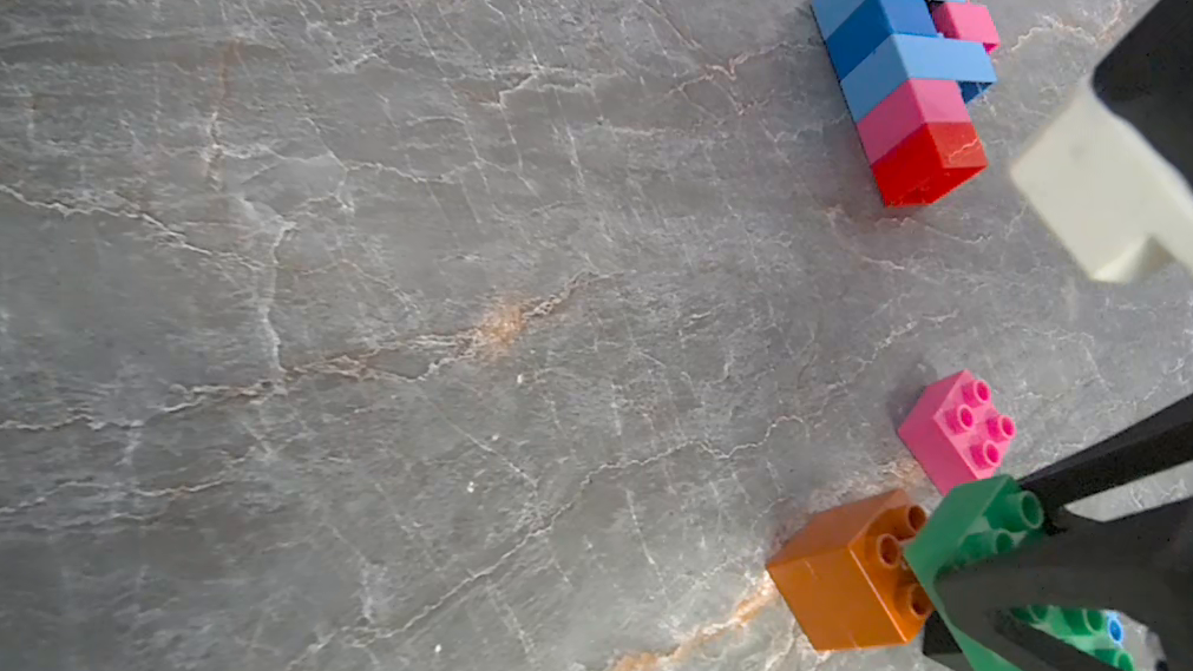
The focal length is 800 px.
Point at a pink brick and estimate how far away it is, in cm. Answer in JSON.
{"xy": [957, 434], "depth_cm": 29.5}
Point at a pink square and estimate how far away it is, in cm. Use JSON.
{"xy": [965, 21], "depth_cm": 35.7}
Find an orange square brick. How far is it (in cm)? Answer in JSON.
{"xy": [854, 597], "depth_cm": 23.2}
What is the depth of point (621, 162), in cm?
27.7
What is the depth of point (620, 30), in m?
0.295
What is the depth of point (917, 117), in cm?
32.2
